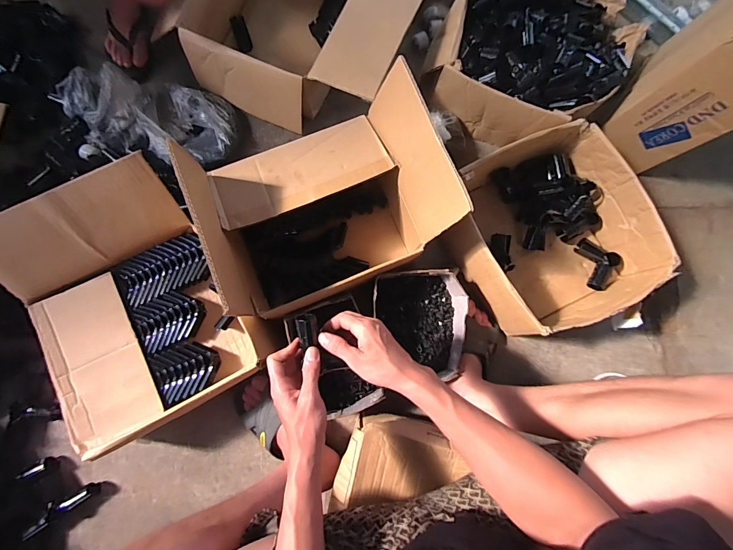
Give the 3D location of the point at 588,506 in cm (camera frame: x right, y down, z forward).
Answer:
(21.8, 22.7, 35.6)

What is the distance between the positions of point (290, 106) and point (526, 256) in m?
0.577

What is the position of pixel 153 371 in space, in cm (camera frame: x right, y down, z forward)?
(-35.8, 16.2, 58.8)

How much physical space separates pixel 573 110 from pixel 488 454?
0.641 metres

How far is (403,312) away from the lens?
2.363ft

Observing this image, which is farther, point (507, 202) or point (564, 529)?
point (507, 202)

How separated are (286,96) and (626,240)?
2.384 ft

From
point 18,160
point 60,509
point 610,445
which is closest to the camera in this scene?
point 610,445

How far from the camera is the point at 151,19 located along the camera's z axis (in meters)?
0.730

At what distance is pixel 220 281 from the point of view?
1.543 ft

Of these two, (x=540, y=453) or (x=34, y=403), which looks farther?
(x=34, y=403)

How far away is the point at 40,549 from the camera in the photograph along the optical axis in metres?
0.615

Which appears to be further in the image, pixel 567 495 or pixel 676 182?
pixel 676 182

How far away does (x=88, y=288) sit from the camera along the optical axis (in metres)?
0.595

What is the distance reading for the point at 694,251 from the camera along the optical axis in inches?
30.47

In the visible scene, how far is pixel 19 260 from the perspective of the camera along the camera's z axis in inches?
21.34

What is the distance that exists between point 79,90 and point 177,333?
58.3cm

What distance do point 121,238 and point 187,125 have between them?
1.078 ft

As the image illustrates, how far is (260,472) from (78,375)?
362mm

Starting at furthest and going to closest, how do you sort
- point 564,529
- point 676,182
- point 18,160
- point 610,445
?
point 676,182 → point 18,160 → point 610,445 → point 564,529

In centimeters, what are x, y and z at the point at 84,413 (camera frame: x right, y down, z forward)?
(-45.7, 22.5, 56.7)

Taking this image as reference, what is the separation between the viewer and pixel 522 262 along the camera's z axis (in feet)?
2.469

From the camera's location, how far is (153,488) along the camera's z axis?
666 millimetres
